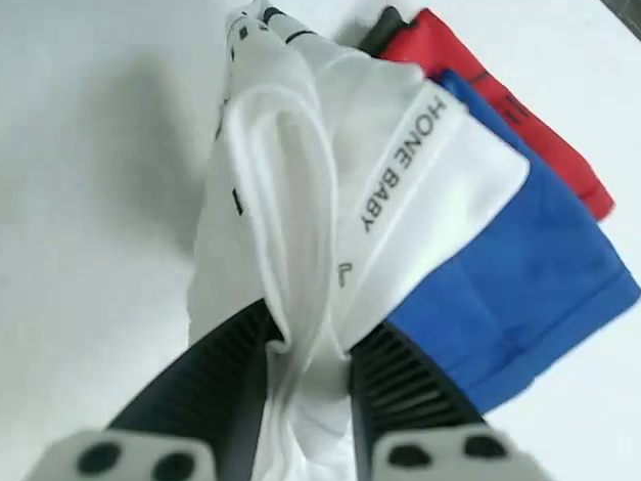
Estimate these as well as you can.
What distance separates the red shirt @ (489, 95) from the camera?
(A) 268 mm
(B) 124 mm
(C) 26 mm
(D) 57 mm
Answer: A
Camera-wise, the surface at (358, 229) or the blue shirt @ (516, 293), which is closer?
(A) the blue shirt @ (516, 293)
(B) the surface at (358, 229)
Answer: B
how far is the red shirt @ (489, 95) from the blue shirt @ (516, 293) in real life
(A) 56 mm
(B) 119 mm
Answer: B
